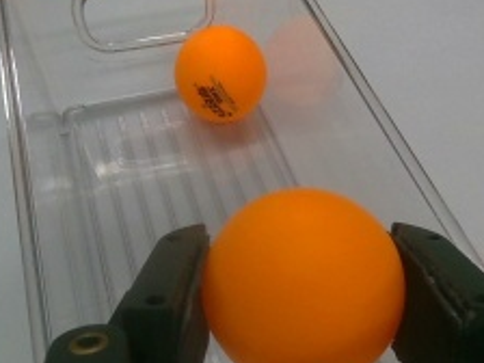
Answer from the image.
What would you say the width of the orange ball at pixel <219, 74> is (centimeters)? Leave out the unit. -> 3.7
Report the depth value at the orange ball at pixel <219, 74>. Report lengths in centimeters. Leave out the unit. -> 18.7
